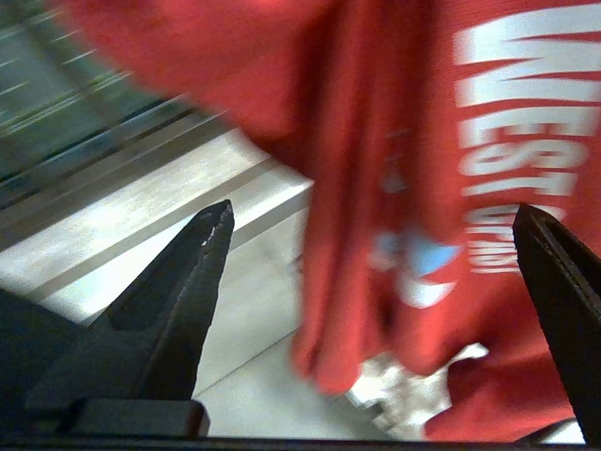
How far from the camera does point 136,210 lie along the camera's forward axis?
0.727 meters

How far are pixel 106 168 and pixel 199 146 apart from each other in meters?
0.156

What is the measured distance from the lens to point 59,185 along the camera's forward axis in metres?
0.693

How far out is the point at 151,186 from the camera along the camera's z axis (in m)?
0.743

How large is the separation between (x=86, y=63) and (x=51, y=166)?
0.627 feet

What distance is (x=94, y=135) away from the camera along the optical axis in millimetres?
681

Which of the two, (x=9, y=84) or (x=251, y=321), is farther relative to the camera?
(x=251, y=321)

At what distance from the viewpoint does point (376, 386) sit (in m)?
0.521

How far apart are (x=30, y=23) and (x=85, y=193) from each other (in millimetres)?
271

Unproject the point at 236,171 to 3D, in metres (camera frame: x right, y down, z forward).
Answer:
(-0.110, -0.095, 0.744)

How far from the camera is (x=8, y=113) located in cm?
58.7

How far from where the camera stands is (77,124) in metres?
0.653

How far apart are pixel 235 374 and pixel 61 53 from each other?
2.151 feet

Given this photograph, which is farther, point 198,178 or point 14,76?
point 198,178

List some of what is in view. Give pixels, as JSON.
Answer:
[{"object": "garment", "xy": [413, 188]}]

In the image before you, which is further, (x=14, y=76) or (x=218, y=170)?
(x=218, y=170)

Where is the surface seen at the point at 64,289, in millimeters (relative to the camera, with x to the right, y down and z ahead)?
(-418, 114, 769)

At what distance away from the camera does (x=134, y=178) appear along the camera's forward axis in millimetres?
740
